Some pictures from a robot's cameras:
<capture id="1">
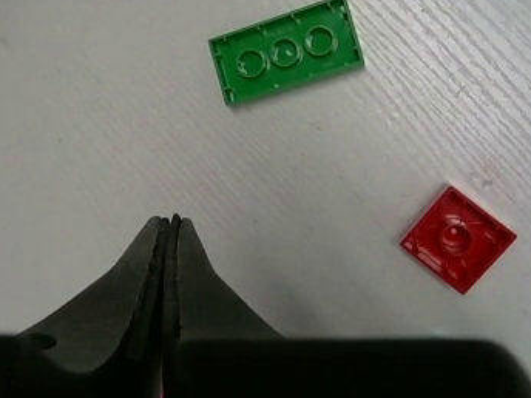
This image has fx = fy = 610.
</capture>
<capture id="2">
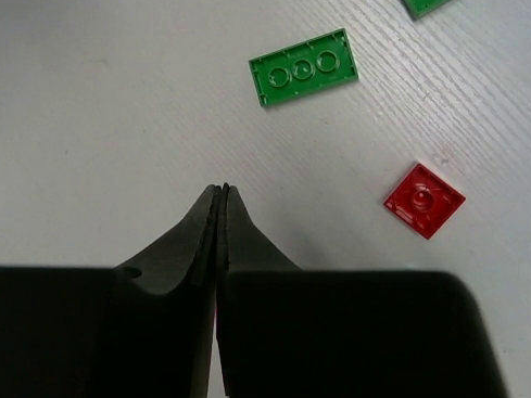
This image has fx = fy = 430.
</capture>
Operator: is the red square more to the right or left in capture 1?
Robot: right
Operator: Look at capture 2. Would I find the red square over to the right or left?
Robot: right
